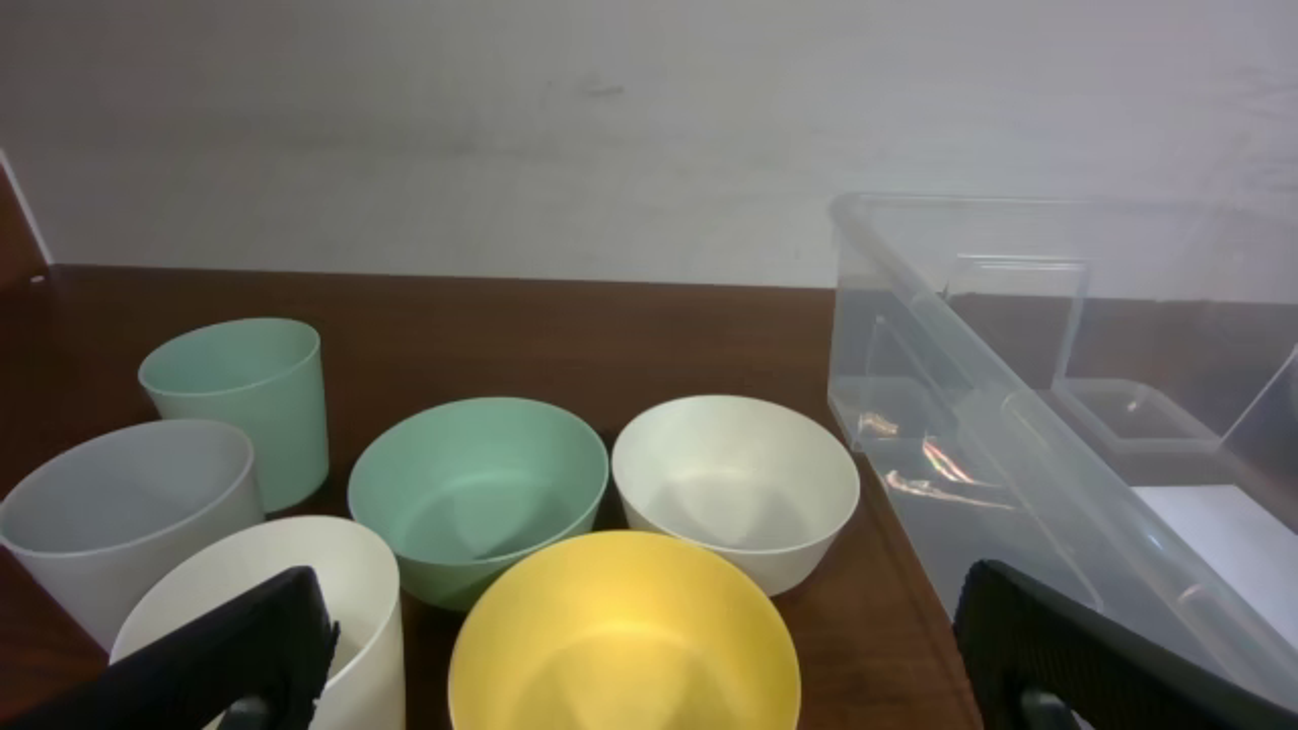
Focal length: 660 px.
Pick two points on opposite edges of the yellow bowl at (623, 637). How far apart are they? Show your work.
Actual size ≈ 11.7 cm
Opposite edges: (463, 630), (785, 630)
Size in pixels = 785 - 463 = 322 px
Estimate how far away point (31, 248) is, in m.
0.584
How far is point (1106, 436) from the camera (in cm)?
42.5
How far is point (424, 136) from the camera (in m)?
0.559
